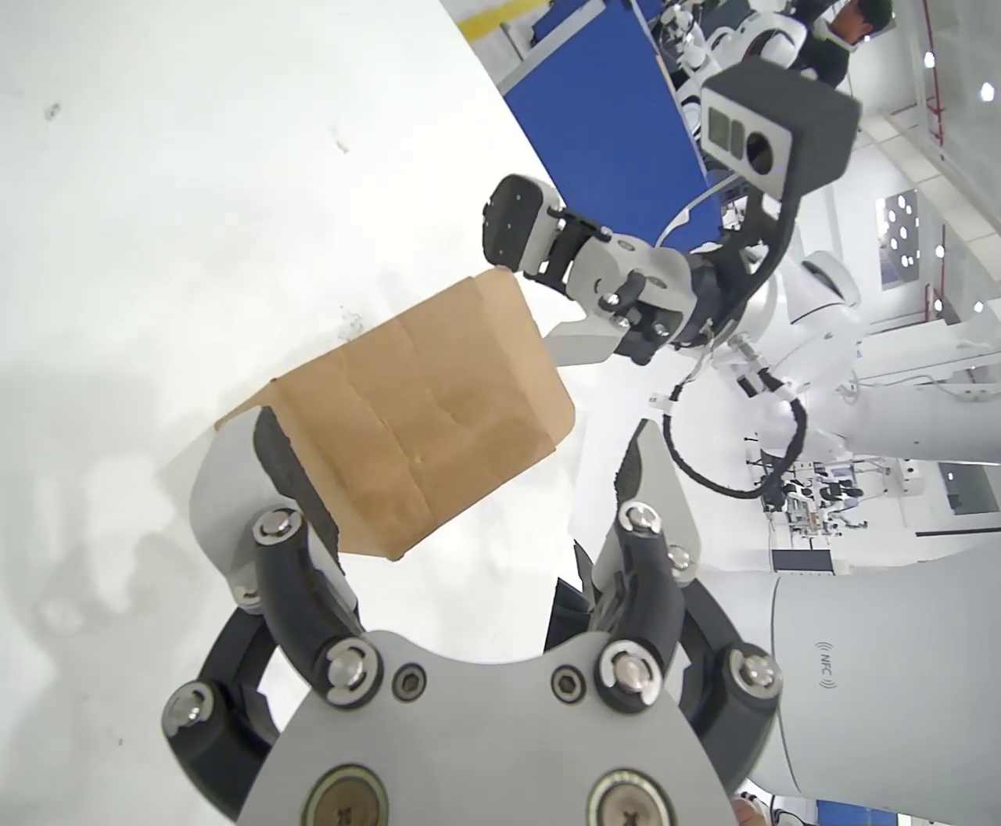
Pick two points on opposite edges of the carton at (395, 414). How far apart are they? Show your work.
Physical size ≈ 7.5 cm
Endpoints: (356, 338), (451, 520)
Apparent size = √((451 - 356)² + (520 - 338)²) = 205 px
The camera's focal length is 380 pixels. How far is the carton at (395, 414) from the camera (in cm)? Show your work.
Distance = focal length · physical size / apparent size = 380 · 7.5 / 205 = 13.9 cm
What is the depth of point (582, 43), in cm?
75.7
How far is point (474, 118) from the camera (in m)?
0.39
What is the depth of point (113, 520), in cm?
14.0
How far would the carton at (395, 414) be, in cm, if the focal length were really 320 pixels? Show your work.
Distance = focal length · physical size / apparent size = 320 · 7.5 / 205 = 11.7 cm
